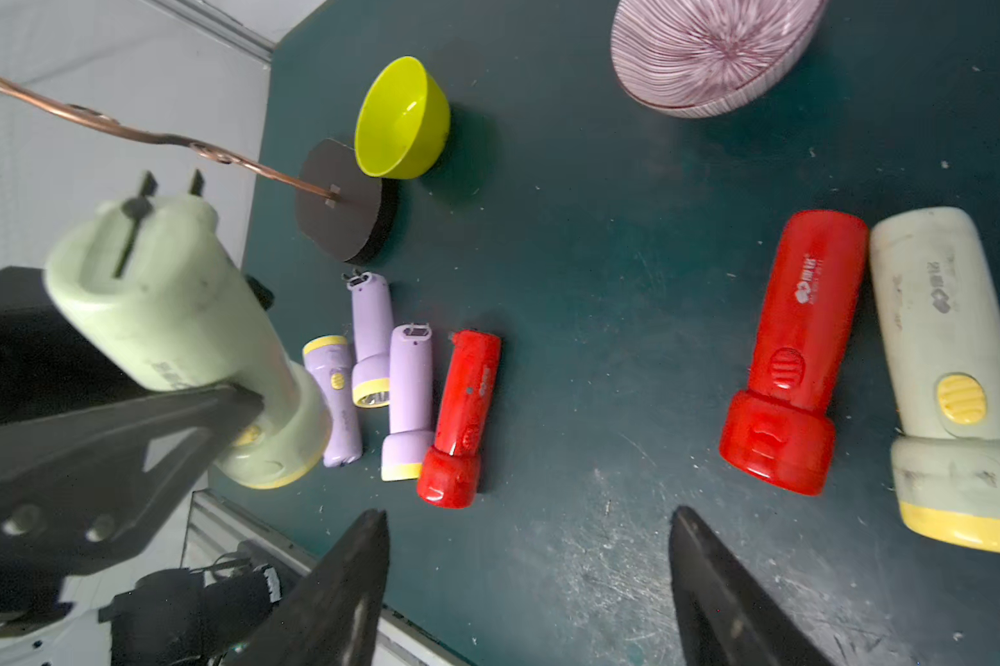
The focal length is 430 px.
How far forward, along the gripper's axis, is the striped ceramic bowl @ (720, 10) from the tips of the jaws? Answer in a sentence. The along-axis distance from the fingertips to the striped ceramic bowl @ (720, 10) works out to 25.6 centimetres.
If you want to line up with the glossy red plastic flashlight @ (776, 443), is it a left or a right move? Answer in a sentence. To reach the glossy red plastic flashlight @ (776, 443), the hand has to go right.
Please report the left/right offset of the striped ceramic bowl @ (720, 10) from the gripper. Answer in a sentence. The left-right offset of the striped ceramic bowl @ (720, 10) with respect to the end effector is 12.4 centimetres to the right.
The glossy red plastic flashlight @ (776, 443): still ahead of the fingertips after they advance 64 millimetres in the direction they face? Yes
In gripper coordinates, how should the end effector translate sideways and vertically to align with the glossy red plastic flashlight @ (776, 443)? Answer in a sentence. The alignment correction needed for the glossy red plastic flashlight @ (776, 443) in the gripper frame is 11.2 centimetres to the right and 5.5 centimetres down.
